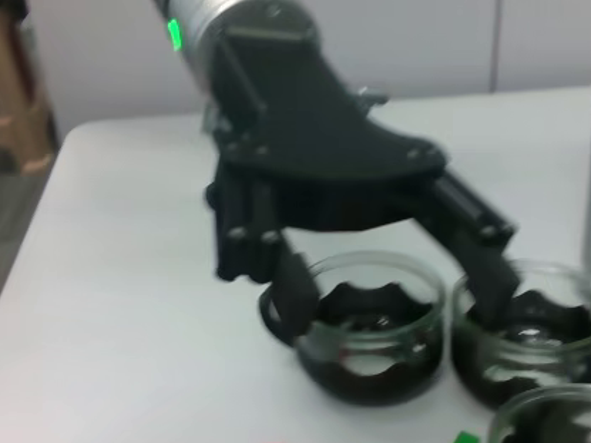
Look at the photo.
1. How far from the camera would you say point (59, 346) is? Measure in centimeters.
47.3 cm
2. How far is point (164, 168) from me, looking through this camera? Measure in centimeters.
66.6 cm
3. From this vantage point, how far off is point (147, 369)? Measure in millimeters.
449 mm
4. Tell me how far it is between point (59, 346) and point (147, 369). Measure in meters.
0.057 m
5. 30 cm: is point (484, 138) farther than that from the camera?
yes
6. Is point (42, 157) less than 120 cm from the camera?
no
